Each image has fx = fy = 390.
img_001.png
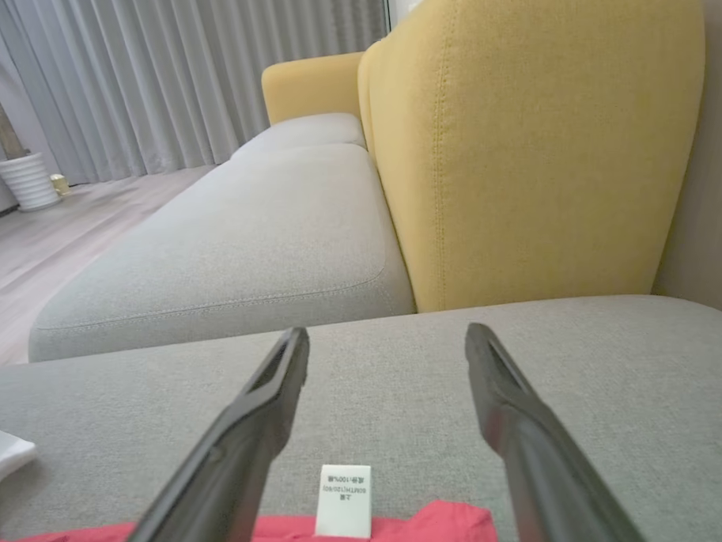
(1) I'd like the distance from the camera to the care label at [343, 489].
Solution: It's about 0.188 metres away.
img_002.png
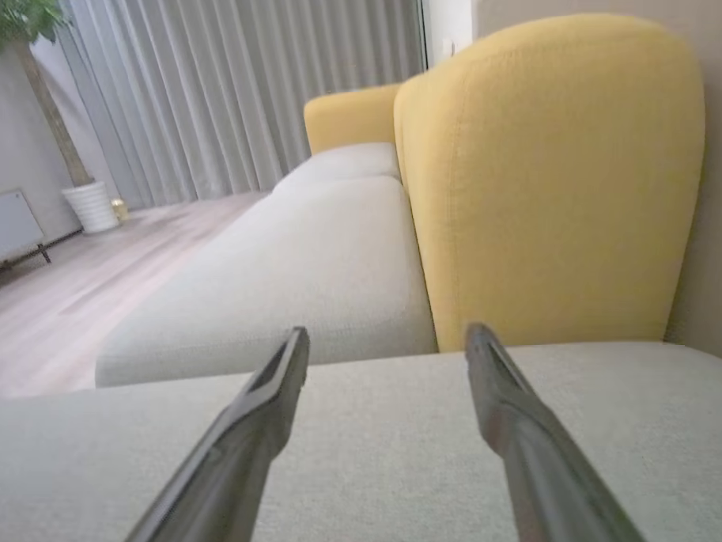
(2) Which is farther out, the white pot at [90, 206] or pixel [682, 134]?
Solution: The white pot at [90, 206].
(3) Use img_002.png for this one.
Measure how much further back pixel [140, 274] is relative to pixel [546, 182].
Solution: Around 1.668 metres deeper.
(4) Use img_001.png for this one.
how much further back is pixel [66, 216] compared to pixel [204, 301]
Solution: Around 2.122 metres deeper.
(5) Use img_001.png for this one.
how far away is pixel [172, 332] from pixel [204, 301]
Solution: Around 0.057 metres, point to point.
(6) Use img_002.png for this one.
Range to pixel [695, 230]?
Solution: Approximately 0.444 metres.
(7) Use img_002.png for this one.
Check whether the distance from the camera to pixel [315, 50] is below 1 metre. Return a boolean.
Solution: false
